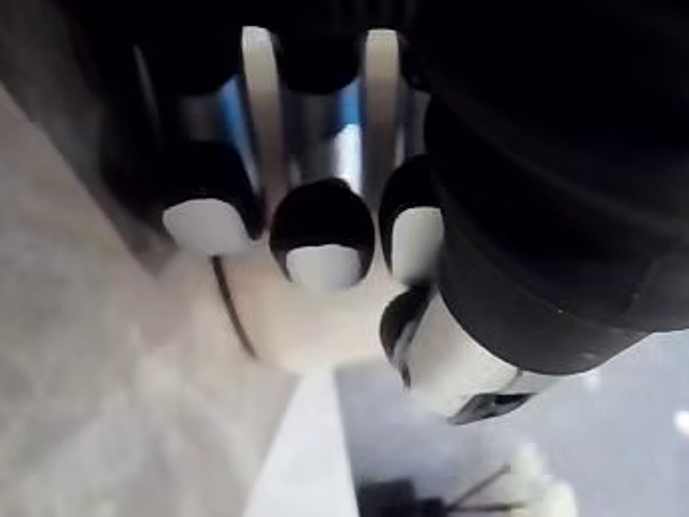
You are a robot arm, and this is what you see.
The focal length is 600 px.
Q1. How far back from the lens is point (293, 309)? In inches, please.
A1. 7.0 inches

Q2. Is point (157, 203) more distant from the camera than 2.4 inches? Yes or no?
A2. yes

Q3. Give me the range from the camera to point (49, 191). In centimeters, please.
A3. 8.8 centimeters

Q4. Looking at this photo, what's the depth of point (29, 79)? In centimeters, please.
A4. 8.0 centimeters

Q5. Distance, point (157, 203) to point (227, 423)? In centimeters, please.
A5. 8.4 centimeters

